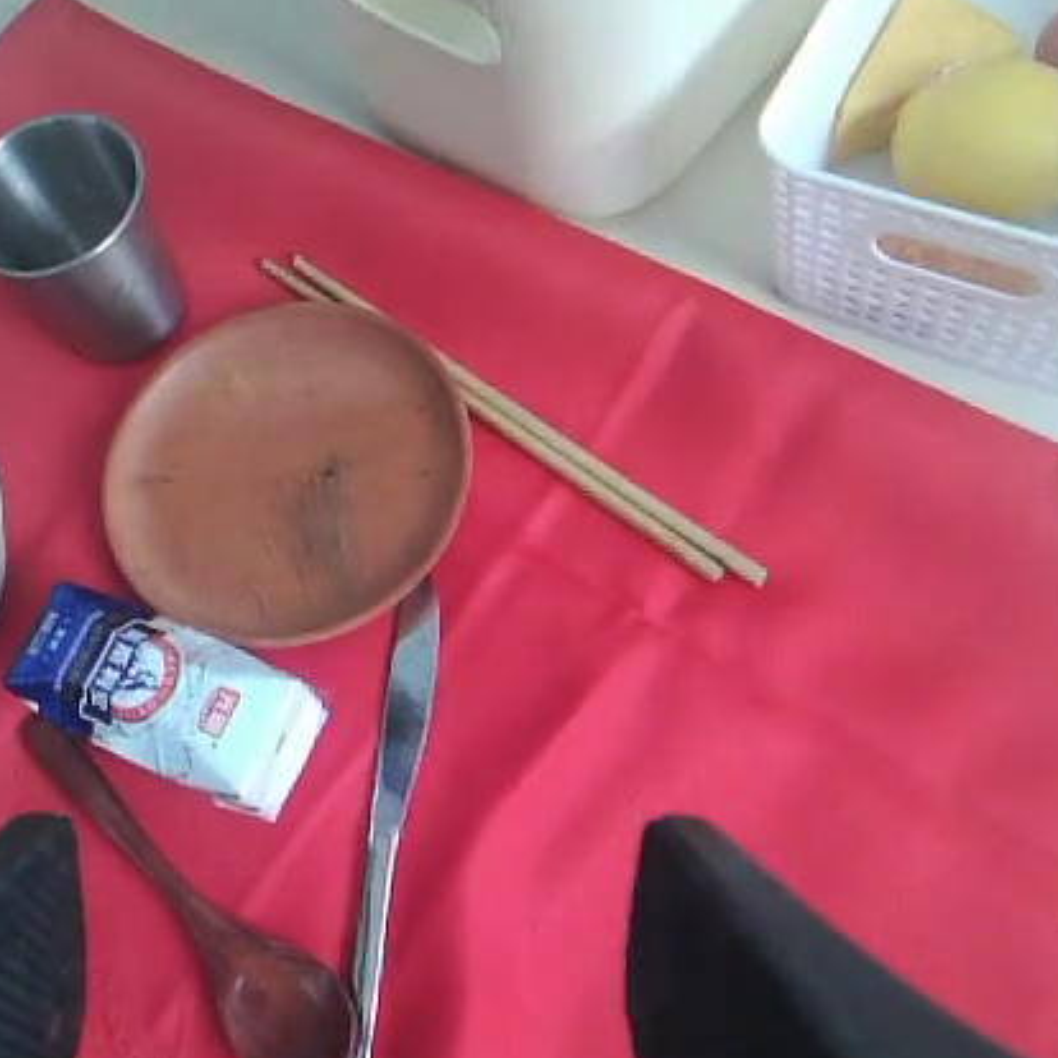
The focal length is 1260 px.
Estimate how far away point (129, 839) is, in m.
0.451
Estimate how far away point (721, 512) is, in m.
0.454
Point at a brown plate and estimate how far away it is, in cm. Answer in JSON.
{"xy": [287, 479], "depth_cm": 49.6}
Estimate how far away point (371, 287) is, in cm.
52.6
